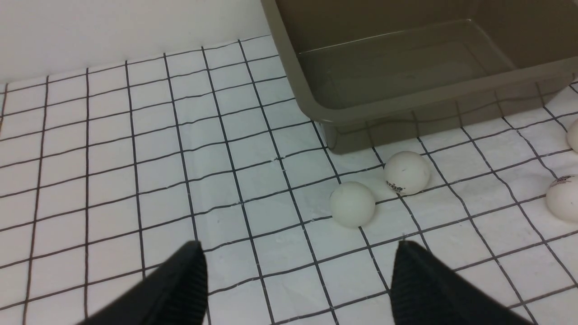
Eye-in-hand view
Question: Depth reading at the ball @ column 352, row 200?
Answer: around 347 mm

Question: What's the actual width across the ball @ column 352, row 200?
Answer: around 39 mm

